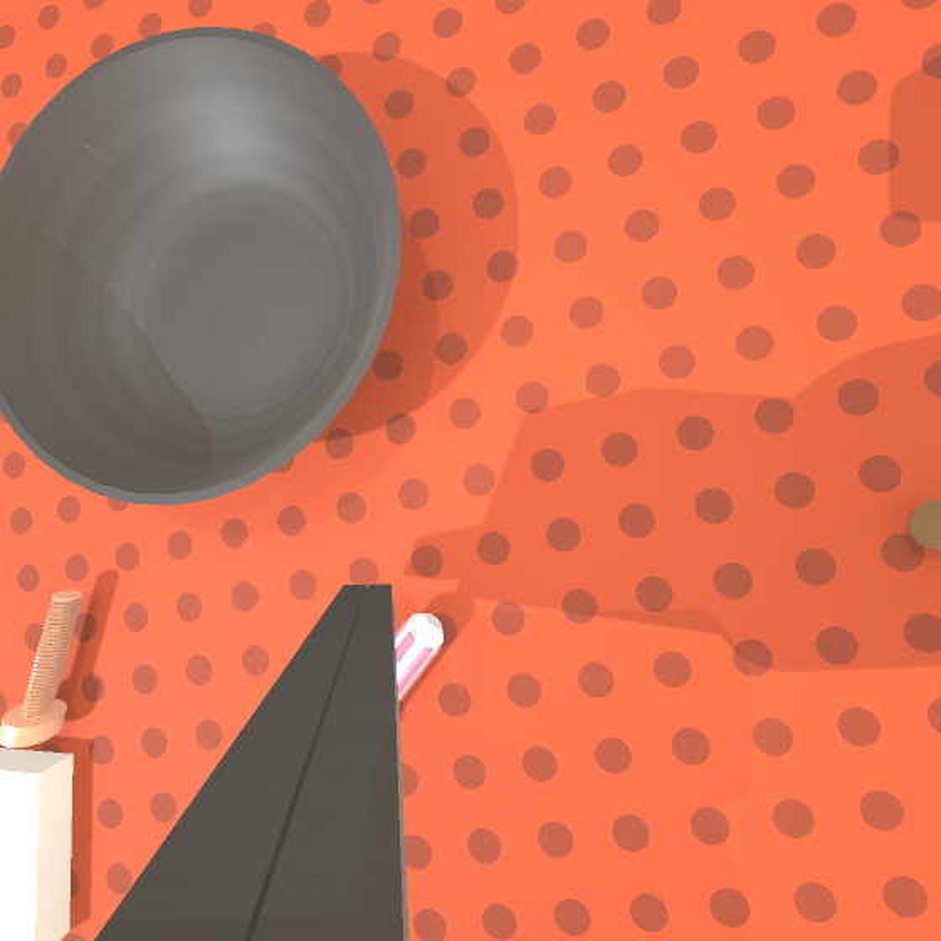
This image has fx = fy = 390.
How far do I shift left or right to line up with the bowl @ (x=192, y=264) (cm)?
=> 6.8 centimetres left
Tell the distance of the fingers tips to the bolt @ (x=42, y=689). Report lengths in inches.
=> 4.9 inches
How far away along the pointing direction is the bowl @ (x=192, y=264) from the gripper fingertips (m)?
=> 0.068 metres
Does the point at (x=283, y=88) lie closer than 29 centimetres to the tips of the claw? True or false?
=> True
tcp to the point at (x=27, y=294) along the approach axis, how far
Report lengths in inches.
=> 2.0 inches
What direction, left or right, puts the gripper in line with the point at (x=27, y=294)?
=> Left
